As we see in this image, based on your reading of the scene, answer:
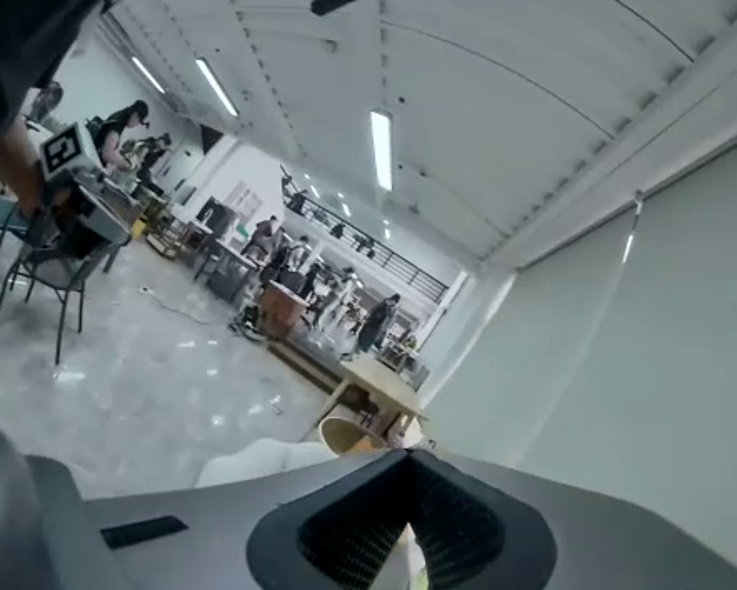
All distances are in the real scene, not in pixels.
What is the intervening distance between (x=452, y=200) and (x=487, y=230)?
23.60 inches

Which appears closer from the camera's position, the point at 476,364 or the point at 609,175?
the point at 609,175

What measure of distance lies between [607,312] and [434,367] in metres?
2.08

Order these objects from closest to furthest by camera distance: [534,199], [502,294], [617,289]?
[617,289] → [534,199] → [502,294]

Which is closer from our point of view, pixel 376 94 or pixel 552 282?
pixel 552 282

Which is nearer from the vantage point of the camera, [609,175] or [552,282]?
[609,175]

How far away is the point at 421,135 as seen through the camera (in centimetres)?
236.1

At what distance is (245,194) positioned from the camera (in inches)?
193.35

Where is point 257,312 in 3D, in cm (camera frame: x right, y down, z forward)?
(-169.2, 24.1, 377.4)

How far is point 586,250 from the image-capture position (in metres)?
1.36

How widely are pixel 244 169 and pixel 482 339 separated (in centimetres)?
536.9

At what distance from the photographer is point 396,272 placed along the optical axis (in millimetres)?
5297

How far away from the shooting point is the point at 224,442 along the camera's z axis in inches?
54.81

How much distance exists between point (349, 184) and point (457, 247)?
2103mm

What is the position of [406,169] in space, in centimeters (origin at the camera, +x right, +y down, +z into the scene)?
(43.7, -160.7, 306.4)

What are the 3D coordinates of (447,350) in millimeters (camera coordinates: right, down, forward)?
(884, 623, 2686)

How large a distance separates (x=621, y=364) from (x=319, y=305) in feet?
15.09

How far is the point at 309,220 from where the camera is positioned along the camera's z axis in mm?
5217

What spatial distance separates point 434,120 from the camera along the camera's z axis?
206.8cm

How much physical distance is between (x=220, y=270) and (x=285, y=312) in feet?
5.41

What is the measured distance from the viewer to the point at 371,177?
3.86m

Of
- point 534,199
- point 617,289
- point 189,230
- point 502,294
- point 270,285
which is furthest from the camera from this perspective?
point 189,230

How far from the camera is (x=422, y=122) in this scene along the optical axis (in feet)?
7.15
